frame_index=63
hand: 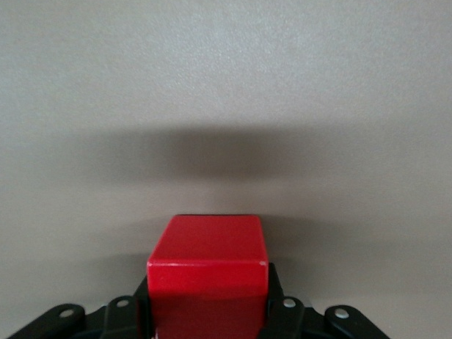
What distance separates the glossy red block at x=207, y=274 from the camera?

117 mm

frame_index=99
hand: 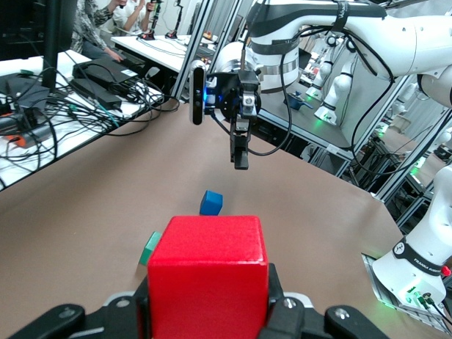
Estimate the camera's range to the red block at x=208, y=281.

118 mm

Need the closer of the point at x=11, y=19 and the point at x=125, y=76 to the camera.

the point at x=11, y=19

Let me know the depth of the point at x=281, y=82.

637 mm

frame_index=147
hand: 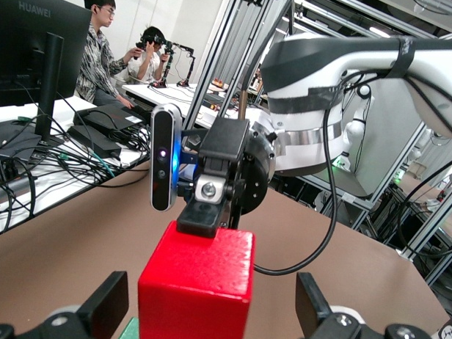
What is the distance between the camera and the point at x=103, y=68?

2584 mm

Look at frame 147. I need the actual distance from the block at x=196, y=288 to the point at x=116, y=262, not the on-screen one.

541 mm

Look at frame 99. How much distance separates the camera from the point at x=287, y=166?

1337 mm

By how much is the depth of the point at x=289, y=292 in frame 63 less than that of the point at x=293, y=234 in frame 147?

876 mm

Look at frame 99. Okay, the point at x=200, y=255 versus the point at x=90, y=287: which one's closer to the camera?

the point at x=200, y=255

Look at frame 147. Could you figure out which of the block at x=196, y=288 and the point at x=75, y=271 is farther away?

the point at x=75, y=271

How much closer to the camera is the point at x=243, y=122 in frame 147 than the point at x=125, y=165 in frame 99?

586 mm

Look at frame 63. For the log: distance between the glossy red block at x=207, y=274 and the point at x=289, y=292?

76 mm

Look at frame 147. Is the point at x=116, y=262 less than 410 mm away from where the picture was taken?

no

